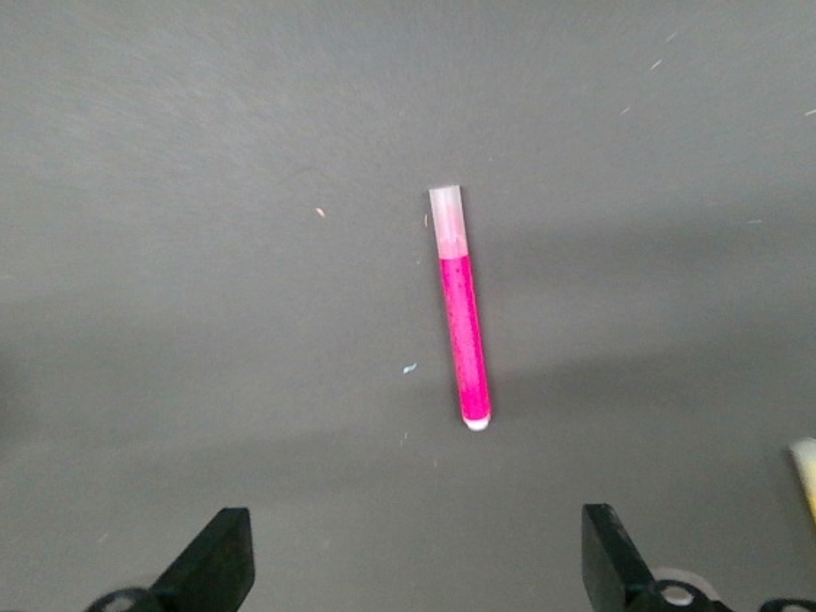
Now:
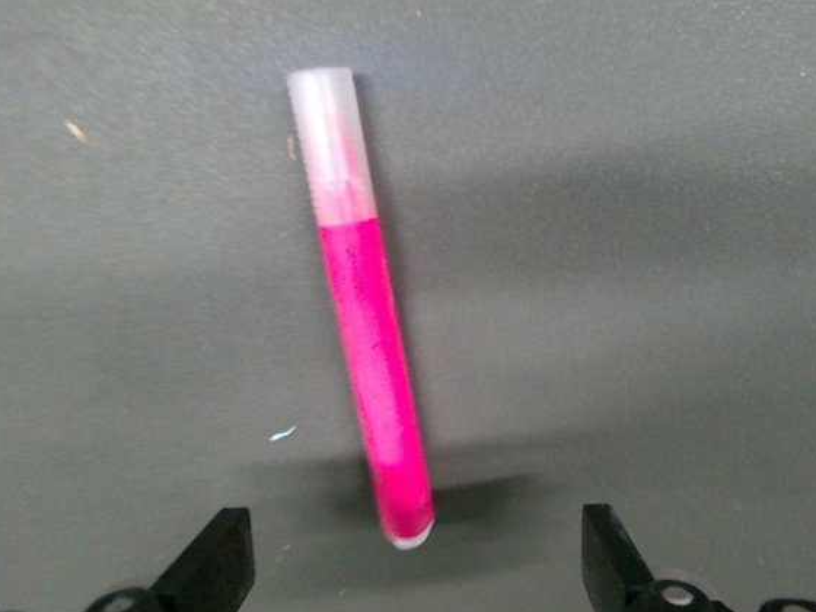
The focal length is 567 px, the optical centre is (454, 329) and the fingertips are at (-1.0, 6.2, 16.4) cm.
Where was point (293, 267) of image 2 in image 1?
[422, 278]
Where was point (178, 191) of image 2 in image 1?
[366, 241]
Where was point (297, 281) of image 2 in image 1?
[423, 285]
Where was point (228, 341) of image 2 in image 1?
[384, 318]
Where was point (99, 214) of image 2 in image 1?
[326, 253]
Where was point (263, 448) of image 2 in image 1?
[398, 376]
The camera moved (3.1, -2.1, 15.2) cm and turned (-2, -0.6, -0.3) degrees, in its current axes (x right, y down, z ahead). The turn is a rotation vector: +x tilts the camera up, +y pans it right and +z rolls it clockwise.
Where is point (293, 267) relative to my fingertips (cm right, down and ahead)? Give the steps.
Same point in image 1: (422, 278)
Lens distortion: small
With the camera's turn undone = (422, 278) rotated by (2, 0.6, 0.3) degrees = (428, 258)
Parallax in x = 428 - 293 = 135 px
Pixels from centre = 428 - 454 = -26 px
Depth = (focal length * move right - pixels from centre * move ahead) / parallax = (567 * 3.1 - (-26) * 15.2) / 135 = (1757.7 - (-395.2)) / 135 = 2152.9 / 135 = 15.9 cm
Right of the camera = (x - centre x) * depth / focal length = (293 - 454) * 15.9 / 567 = -4.5 cm
Down from the camera = (y - centre y) * depth / focal length = (267 - 329) * 15.9 / 567 = -1.7 cm
From the fingertips = (right, down, depth) - fingertips = (-4.5, -1.7, 15.9) - (-1.0, 6.2, 16.4) = (-3.5, -7.9, -0.5) cm
Is that point where the fingertips would close? no
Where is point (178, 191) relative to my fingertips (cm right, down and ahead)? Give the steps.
Same point in image 1: (366, 241)
Lens distortion: small
With the camera's turn undone = (366, 241) rotated by (2, 0.6, 0.3) degrees = (372, 220)
Parallax in x = 372 - 178 = 194 px
Pixels from centre = 372 - 454 = -82 px
Depth = (focal length * move right - pixels from centre * move ahead) / parallax = (567 * 3.1 - (-82) * 15.2) / 194 = (1757.7 - (-1246.4)) / 194 = 3004.1 / 194 = 15.5 cm
Right of the camera = (x - centre x) * depth / focal length = (178 - 454) * 15.5 / 567 = -7.5 cm
Down from the camera = (y - centre y) * depth / focal length = (191 - 329) * 15.5 / 567 = -3.8 cm
From the fingertips = (right, down, depth) - fingertips = (-7.5, -3.8, 15.5) - (-1.0, 6.2, 16.4) = (-6.5, -10.0, -0.9) cm
Is that point where the fingertips would close? no
